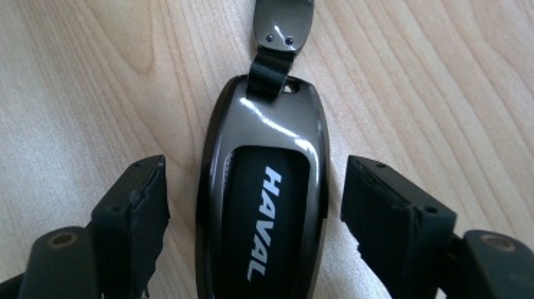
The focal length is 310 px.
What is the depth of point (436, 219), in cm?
6.1
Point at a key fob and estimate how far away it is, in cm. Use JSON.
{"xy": [264, 178], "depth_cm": 8.7}
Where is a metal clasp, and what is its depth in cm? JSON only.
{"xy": [282, 12], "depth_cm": 10.7}
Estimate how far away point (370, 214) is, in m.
0.078
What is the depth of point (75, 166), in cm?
11.3
